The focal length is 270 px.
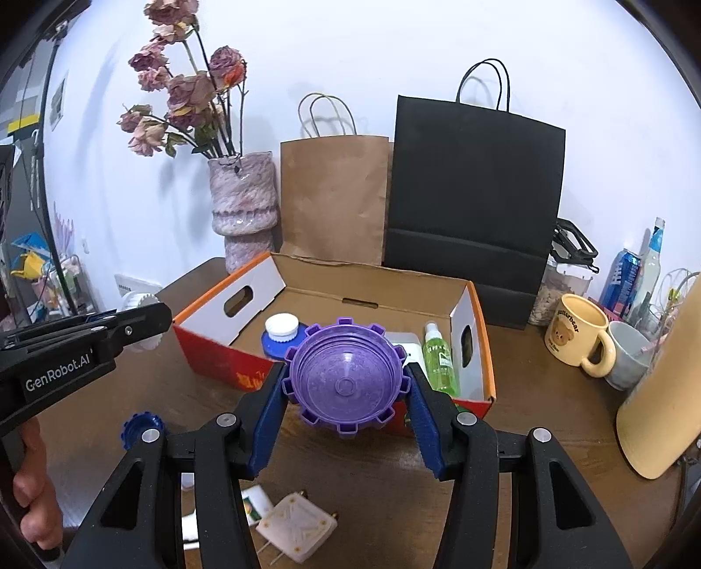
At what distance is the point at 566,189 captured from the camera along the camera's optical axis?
337mm

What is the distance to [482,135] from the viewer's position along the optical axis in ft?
0.909

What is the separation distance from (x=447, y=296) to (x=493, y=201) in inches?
6.07

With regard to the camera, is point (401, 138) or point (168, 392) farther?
point (401, 138)

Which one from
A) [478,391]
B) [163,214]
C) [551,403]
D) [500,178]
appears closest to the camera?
[478,391]

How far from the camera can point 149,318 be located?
0.125 metres

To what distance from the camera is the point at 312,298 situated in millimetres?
437

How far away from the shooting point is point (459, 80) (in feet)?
1.018

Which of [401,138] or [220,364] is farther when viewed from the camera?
[401,138]

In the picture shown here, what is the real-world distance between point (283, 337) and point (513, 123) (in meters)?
0.412

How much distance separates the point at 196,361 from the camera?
0.268m

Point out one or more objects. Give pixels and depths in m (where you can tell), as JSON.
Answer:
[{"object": "grey cup", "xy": [629, 357]}, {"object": "blue lid", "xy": [139, 427], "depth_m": 0.189}, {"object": "white plug adapter", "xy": [296, 530]}, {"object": "purple toothed lid", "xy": [346, 377], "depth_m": 0.109}, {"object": "yellow mug", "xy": [578, 335]}, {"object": "white cap", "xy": [281, 328], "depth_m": 0.312}]

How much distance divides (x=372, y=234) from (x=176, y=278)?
2.161 feet

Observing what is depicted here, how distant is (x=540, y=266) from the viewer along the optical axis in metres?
0.321

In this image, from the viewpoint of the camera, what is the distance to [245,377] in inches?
9.73

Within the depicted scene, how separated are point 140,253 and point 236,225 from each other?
625 millimetres

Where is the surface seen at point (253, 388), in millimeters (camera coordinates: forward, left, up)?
(255, 97, -95)

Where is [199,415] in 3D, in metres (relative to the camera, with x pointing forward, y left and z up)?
(0.230, 0.153, -0.124)
